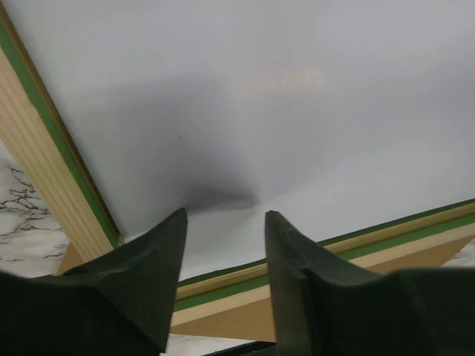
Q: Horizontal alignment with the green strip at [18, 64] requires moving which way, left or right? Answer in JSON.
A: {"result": "left"}
